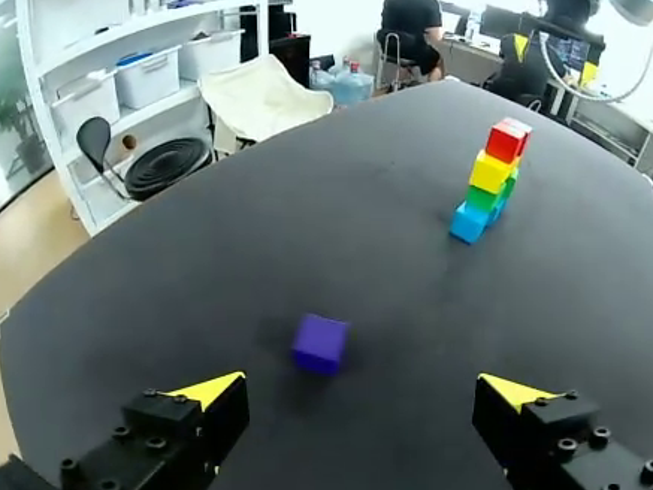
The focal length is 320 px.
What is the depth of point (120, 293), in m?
0.242
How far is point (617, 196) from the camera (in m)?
0.464
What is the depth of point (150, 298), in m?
0.245
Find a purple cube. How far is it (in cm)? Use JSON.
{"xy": [319, 344], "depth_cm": 20.5}
